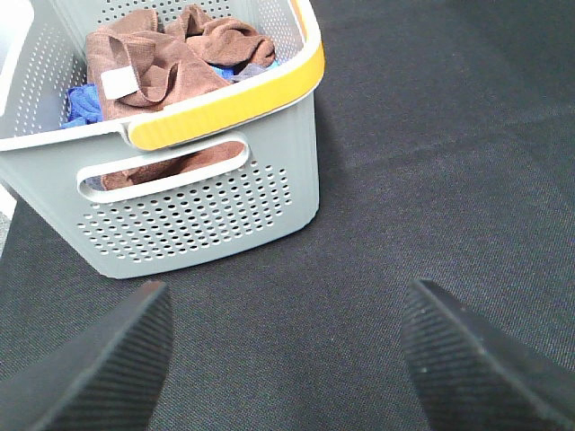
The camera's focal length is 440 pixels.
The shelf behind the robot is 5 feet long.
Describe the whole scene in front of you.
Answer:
A light grey plastic basket with perforated sides and a yellow strip along its rim sits on a dark, textured surface. It holds crumpled brown and blue cloths, and a white tag is visible on the brown fabric. Two dark, blurry gripper fingers reach in from the bottom of the view.
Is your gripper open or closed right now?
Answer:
Your gripper is open.
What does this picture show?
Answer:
It shows a grey laundry-style basket of brown and blue cloths on a dark surface, seen from above a gripper.
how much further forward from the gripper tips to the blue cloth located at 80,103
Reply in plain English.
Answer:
For the fingertips to be even with the blue cloth located at 80,103, the arm must advance 0.391 meters.
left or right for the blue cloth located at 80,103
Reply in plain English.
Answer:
Measured against the claw, the blue cloth located at 80,103 lies left.
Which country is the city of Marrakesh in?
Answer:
Morocco
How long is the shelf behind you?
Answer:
5 feet
